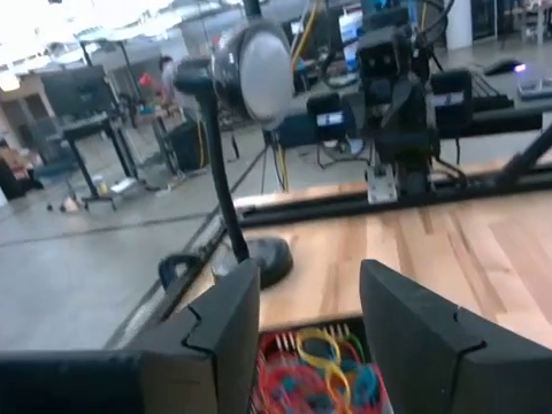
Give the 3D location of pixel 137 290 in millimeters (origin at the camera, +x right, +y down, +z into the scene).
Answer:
(-879, 529, 2355)

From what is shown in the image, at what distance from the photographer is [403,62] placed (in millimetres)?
421

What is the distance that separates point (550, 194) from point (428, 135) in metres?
0.293

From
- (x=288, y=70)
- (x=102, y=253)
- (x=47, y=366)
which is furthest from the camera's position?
(x=102, y=253)

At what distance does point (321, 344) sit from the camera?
33.2 centimetres

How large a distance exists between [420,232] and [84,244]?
3.355 meters

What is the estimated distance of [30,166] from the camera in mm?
4850

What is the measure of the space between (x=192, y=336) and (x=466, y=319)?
0.164 ft

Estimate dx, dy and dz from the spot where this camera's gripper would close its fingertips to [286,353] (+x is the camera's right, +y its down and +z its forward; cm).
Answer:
(-0.1, 11.2, 22.4)

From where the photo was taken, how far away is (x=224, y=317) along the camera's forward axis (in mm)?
69

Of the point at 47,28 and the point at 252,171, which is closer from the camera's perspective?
the point at 252,171

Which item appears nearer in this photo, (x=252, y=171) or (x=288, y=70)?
(x=288, y=70)

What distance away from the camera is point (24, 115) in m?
4.748

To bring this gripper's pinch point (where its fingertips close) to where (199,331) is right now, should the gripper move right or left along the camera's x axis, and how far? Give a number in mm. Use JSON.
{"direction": "left", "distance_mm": 24}

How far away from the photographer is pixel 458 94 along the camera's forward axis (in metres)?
0.410

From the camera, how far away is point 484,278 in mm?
438

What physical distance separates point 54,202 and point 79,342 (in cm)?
328.2

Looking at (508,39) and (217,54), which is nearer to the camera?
(217,54)

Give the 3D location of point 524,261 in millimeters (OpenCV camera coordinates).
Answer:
(302, 66, 447)

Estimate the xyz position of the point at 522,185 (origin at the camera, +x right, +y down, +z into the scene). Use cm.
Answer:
(39.6, -3.4, 59.2)

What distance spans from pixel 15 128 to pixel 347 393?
5.798 m

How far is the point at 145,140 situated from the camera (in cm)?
435.5

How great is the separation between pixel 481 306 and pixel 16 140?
19.112ft

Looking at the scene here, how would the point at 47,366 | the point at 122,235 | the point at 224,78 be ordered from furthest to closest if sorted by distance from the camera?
the point at 122,235
the point at 224,78
the point at 47,366

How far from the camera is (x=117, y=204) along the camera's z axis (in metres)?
4.158

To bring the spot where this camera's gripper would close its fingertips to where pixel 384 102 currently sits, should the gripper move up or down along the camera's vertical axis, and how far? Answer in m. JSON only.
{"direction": "up", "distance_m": 0.142}

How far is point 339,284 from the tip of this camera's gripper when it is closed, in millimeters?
407
